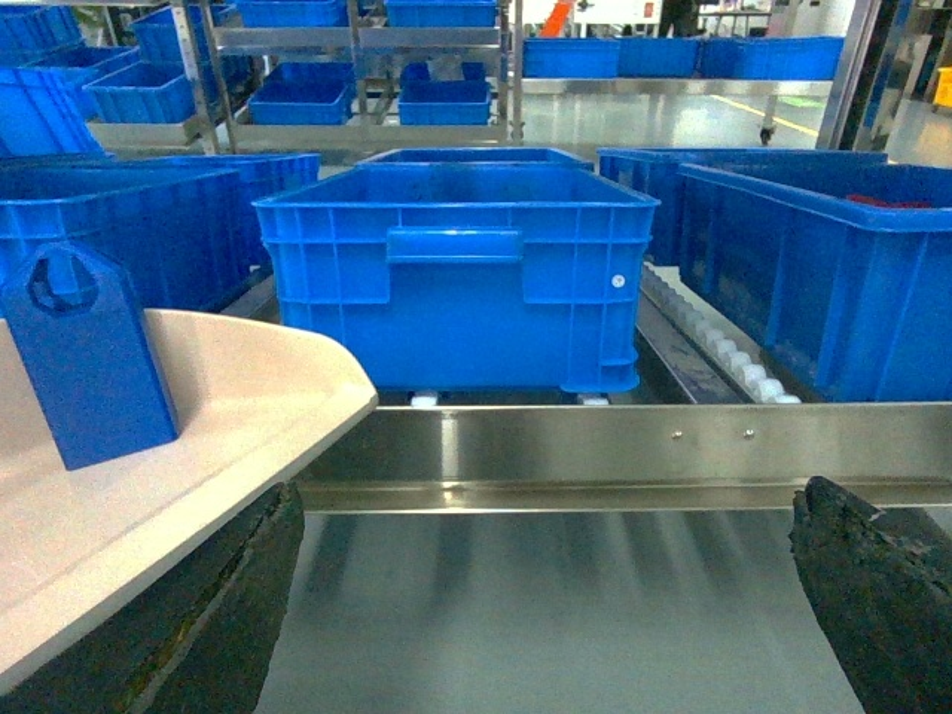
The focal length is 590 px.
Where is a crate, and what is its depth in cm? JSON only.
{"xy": [487, 275], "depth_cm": 46.2}
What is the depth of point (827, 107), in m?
1.058
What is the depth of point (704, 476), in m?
0.469
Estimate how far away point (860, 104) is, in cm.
100.6
